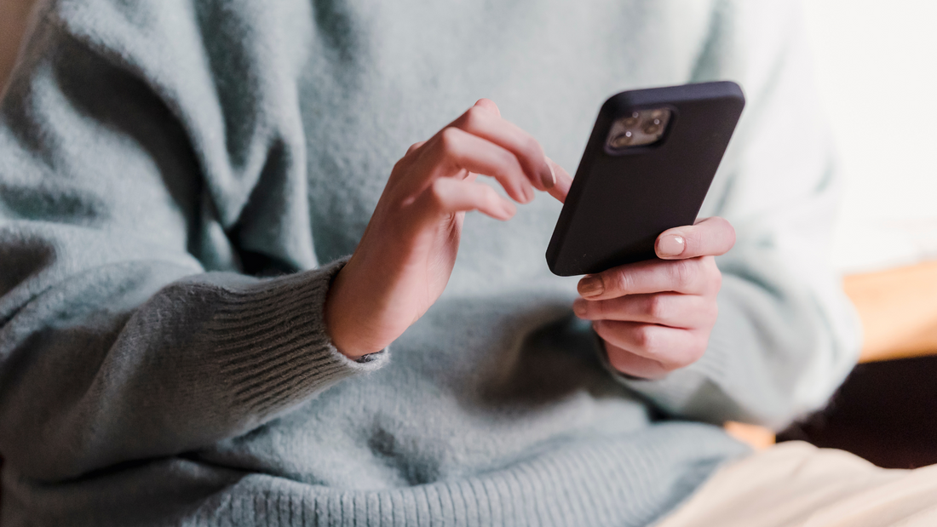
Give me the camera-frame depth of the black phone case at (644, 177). 39.8 centimeters
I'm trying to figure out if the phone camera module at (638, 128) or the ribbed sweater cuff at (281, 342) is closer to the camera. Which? the phone camera module
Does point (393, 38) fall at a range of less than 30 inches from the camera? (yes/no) yes
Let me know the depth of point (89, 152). 49.7 centimeters
